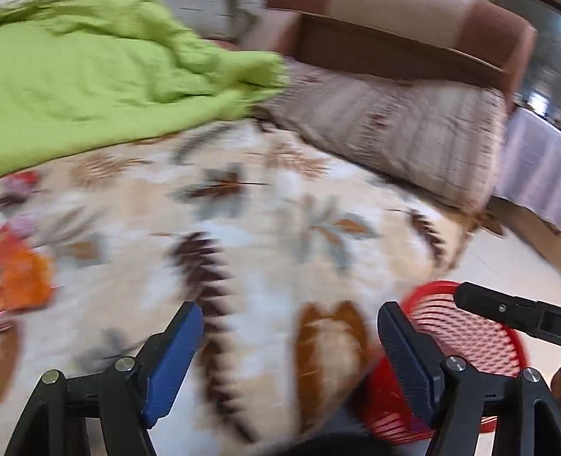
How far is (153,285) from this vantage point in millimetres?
257

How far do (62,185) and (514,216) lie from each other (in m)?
2.444

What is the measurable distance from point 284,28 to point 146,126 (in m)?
0.604

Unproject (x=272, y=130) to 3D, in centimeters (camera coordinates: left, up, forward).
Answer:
(2.0, 22.6, 63.3)

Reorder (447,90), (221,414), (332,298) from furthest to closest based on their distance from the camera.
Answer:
(447,90) > (332,298) > (221,414)

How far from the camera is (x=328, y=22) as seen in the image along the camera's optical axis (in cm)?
72.8

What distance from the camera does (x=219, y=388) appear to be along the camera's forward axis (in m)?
0.197

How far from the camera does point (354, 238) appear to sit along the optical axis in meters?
0.375

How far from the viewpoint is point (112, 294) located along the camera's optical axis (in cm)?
23.7

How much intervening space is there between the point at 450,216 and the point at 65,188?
0.687m

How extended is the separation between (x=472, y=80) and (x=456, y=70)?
0.166ft

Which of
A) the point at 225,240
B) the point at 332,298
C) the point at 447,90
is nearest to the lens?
the point at 332,298

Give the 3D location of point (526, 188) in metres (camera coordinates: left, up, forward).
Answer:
(-1.517, 0.250, 1.257)

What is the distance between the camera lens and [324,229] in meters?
0.379

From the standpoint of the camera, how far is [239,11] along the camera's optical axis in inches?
29.31

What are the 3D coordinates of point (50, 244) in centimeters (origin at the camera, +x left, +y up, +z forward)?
(28.5, -1.9, 26.5)

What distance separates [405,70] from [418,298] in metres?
0.647

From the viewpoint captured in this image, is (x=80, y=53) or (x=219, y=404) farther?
(x=80, y=53)

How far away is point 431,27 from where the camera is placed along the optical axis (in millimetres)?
501

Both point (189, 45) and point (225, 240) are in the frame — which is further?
point (189, 45)

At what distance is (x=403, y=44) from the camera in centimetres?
60.0

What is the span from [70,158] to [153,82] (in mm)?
287

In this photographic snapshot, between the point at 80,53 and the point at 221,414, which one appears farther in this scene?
the point at 80,53
